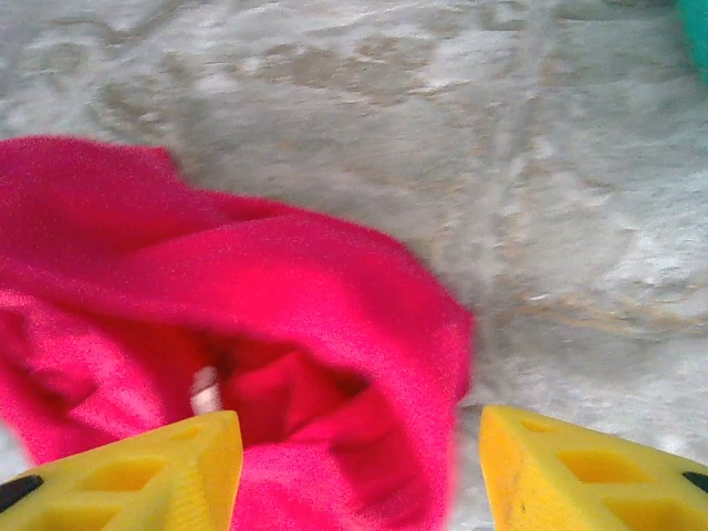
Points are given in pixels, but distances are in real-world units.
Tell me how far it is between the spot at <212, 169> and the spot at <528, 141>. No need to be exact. 21 centimetres
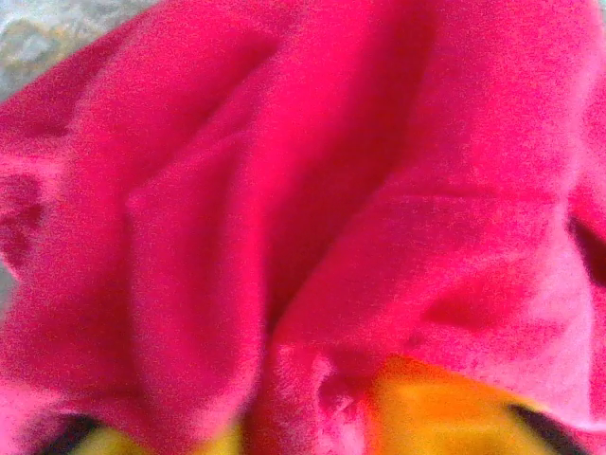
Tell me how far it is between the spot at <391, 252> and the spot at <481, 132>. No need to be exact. 3 centimetres
